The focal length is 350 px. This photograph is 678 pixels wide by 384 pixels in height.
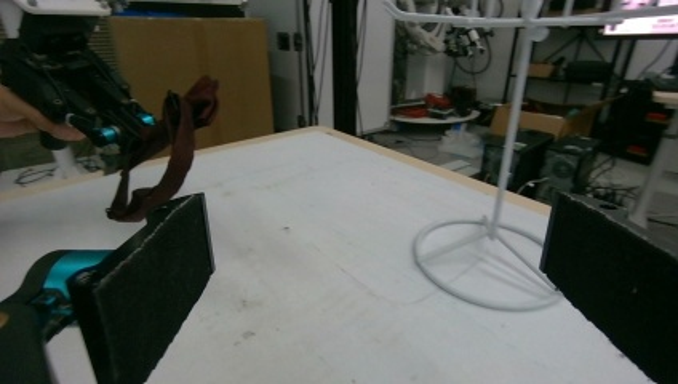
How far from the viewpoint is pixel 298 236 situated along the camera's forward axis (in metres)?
0.369

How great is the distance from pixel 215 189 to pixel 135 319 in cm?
43.8

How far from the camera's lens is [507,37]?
3.115 meters

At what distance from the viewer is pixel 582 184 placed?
1.624 metres

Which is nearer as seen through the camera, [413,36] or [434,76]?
[413,36]

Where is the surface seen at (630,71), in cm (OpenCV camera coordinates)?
(209.1, -86.9, 246.3)

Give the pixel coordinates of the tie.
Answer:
[171,136]

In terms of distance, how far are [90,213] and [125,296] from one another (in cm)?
44.6

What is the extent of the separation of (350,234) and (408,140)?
2.713m

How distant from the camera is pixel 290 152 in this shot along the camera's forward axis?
0.611 metres

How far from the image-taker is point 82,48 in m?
0.324

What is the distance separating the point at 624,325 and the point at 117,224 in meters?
0.450

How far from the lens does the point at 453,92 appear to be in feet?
11.003

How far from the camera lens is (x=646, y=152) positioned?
224.4cm

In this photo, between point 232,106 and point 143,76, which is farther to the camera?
point 232,106

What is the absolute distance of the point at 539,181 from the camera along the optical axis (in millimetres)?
1614

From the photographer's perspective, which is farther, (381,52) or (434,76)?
(434,76)

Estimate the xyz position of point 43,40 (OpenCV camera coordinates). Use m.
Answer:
(-0.246, -0.127, 0.288)
